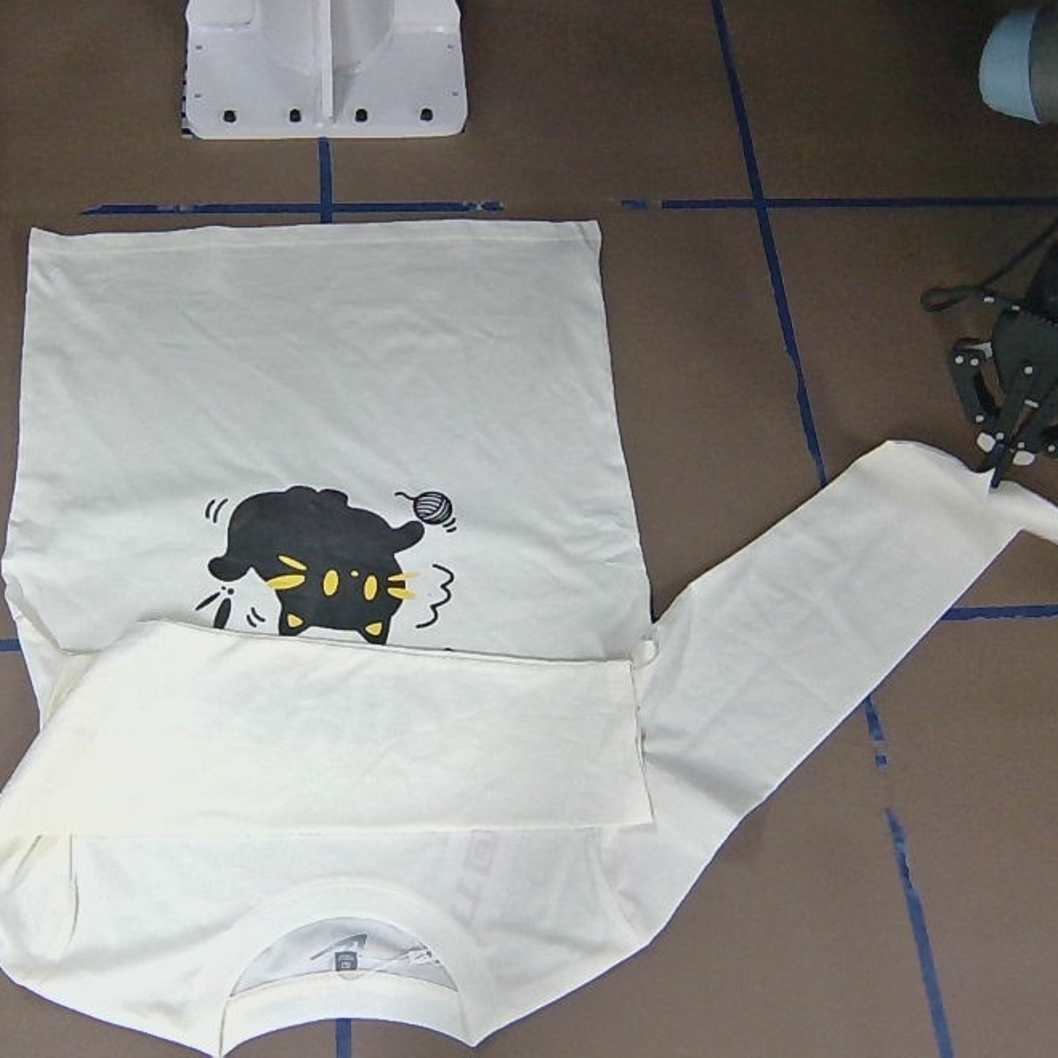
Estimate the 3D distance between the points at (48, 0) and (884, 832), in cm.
104.4
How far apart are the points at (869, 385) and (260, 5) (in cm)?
64.4
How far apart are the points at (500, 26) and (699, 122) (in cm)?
22.1
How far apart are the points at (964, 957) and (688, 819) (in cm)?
20.5
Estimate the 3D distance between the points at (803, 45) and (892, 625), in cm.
61.3
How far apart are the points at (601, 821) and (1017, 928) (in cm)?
29.5
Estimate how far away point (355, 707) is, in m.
0.81
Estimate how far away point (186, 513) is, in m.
0.86
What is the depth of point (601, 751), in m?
0.79
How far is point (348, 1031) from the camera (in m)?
0.72
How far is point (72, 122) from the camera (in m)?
1.02
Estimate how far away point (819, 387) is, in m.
0.94
